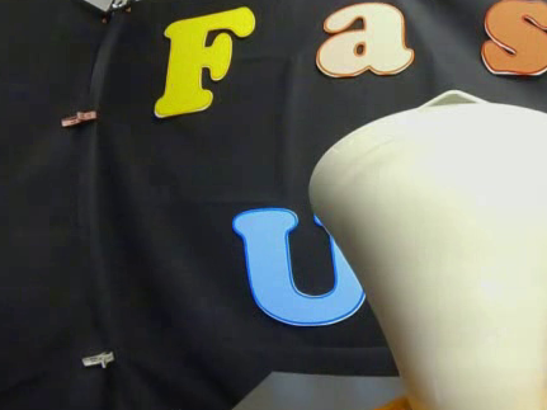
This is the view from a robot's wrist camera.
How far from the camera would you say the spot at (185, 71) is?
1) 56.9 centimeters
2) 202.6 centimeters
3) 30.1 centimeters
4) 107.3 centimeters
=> 4) 107.3 centimeters
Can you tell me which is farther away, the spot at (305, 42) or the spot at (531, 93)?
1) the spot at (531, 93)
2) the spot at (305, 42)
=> 2) the spot at (305, 42)
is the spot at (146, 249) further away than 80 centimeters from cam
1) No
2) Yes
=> 2) Yes
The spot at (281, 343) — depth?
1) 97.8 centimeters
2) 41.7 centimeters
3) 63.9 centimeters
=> 1) 97.8 centimeters
